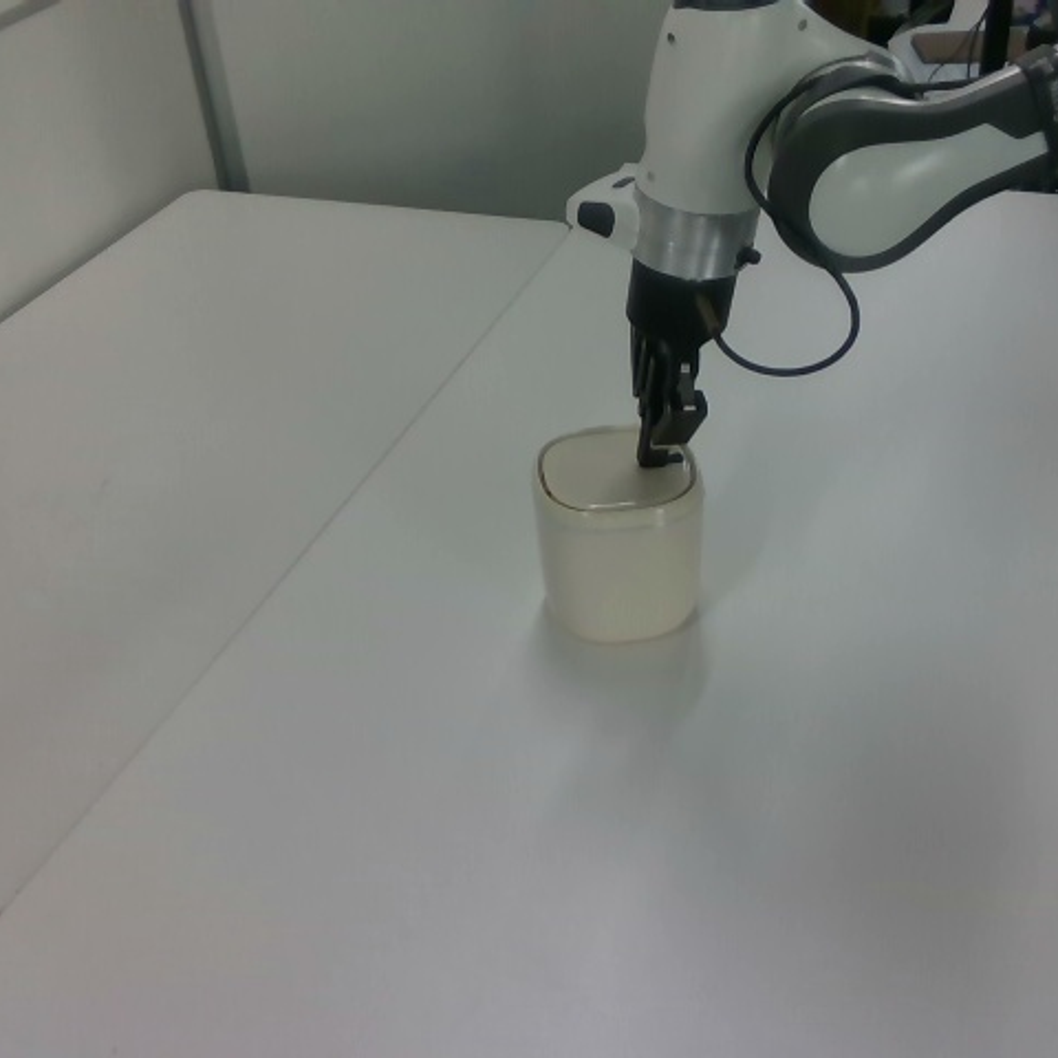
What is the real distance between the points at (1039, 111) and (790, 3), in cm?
16.7
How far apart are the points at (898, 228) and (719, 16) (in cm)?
16.8
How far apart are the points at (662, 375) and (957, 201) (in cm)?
26.1
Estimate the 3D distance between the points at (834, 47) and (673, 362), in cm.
23.4
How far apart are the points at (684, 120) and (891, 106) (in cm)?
13.1
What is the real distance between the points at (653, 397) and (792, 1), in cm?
29.1
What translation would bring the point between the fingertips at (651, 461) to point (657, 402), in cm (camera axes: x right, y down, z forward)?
0.0, -4.1, -5.8
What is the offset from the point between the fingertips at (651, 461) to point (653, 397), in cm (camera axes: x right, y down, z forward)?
-0.3, -4.4, -6.2
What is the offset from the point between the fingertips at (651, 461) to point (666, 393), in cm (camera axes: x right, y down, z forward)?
0.5, -4.6, -7.2
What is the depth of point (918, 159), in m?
0.759
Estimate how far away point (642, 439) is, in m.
1.042
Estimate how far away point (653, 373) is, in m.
0.975
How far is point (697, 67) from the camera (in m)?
0.819
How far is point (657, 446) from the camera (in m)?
1.022
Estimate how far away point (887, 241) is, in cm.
78.3
